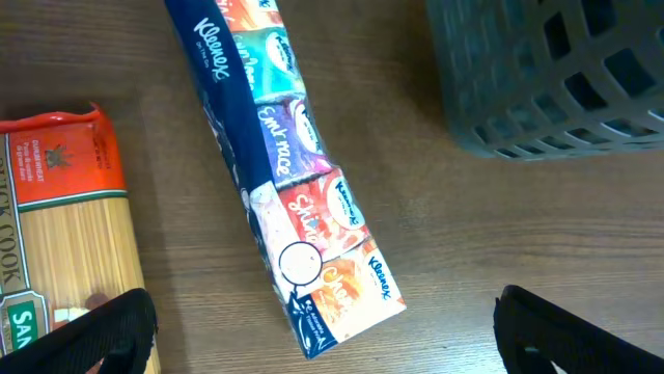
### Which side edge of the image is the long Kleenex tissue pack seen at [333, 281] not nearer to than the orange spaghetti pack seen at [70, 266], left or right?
left

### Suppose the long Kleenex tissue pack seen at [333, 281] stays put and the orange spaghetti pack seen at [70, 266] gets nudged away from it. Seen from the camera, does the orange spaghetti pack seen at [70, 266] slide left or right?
left

